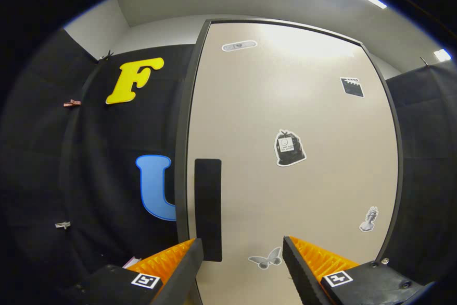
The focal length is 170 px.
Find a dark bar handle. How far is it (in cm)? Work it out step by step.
Position in the image: (206, 165)
Edge pixels: (195, 210), (221, 209)
Apparent span = sqrt((221 - 195)^2 + (210 - 209)^2) = 26 px
True span: about 3.1 cm
Distance = focal length * true span / apparent span = 170 * 3.1 / 26 = 20.3 cm
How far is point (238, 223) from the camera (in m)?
0.197
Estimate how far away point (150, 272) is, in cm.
7.7
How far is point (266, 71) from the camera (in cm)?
20.5
